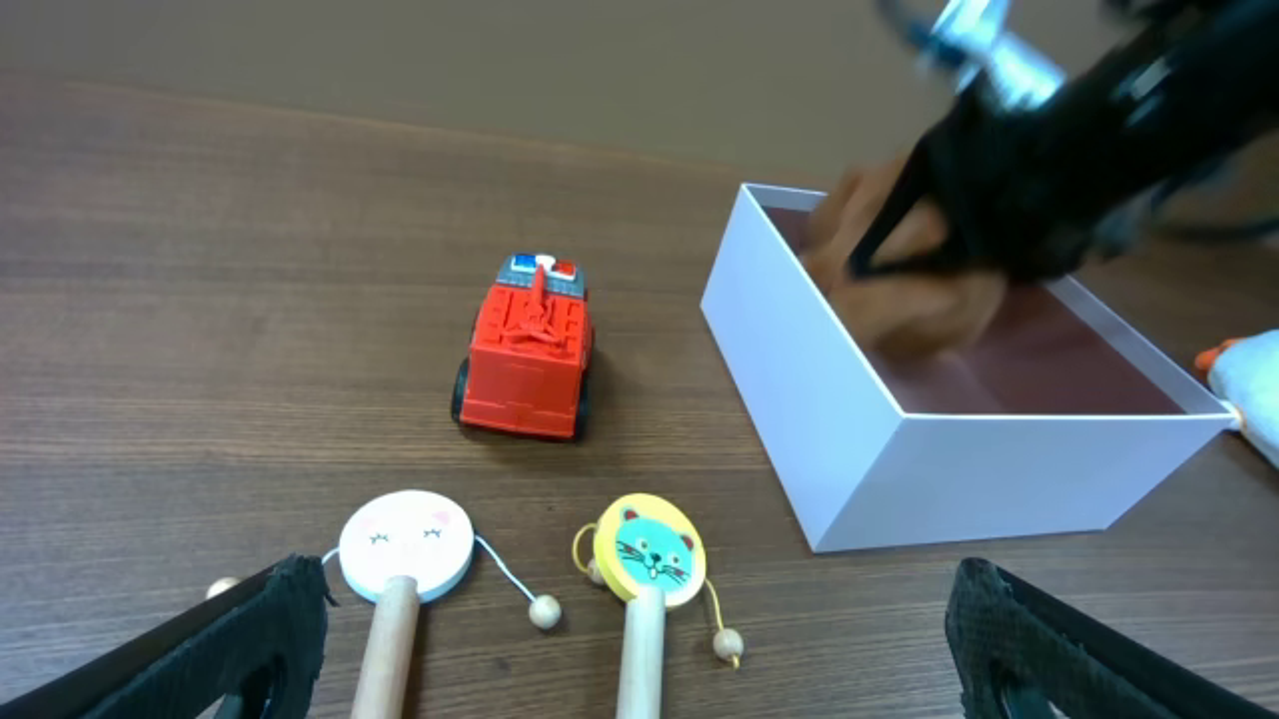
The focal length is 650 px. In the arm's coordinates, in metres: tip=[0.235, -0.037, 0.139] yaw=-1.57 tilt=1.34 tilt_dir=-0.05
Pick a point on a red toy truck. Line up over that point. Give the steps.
Red toy truck: pixel (522, 372)
Going straight down, the gripper lands: below the picture
Error right in the picture ~ -0.029 m
Error up in the picture ~ 0.155 m
Picture right, in the arm's axes = (cos(yaw), sin(yaw)) = (cos(-1.57), sin(-1.57)) = (0.001, -1.000)
Picture up, in the arm's axes = (-sin(yaw), cos(yaw)) = (1.000, 0.001)
Move = error right * picture right + error up * picture up = -0.029 * (0.001, -1.000) + 0.155 * (1.000, 0.001) = (0.155, 0.029) m
Target = tip + move = (0.235, -0.037) + (0.155, 0.029) = (0.390, -0.008) m
Distance to move = sqrt(0.155**2 + 0.029**2) = 0.158 m
Lined up before the move (within 0.02 m)? 0.158 >= 0.02, so no
